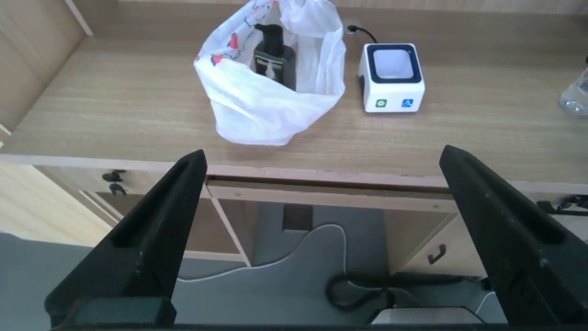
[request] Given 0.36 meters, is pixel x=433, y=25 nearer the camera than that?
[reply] No
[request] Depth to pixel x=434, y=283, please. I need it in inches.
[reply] ~41.8 inches
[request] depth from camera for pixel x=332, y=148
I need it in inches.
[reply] ~19.7 inches
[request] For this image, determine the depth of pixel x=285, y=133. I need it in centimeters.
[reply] ~47.9 centimeters
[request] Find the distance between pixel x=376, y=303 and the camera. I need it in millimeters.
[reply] ~1032 millimeters
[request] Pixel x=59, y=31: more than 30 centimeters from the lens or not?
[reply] Yes
